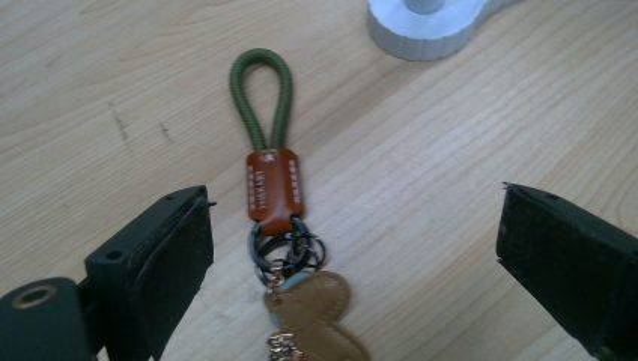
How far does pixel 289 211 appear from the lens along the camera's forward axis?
143mm

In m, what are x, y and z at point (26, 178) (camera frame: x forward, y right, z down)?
(0.176, -0.159, -0.001)

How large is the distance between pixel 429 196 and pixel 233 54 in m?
0.13

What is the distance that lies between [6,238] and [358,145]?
18.5 centimetres

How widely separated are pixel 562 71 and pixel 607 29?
0.04m

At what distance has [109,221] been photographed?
0.16 meters

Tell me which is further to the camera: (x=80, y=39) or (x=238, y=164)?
(x=80, y=39)

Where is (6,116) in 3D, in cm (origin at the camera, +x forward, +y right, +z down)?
(19.2, -18.4, -3.8)

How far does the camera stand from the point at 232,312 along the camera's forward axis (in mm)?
142

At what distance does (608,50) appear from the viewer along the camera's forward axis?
16.3 cm

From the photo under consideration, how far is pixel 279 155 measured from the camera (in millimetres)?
152

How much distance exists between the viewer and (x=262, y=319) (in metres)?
0.14

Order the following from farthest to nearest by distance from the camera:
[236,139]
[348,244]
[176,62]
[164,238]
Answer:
[176,62] → [236,139] → [348,244] → [164,238]

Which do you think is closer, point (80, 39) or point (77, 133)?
point (77, 133)

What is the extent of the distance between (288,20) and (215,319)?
166 mm

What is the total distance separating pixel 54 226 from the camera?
0.17 m

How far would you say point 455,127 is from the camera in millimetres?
159
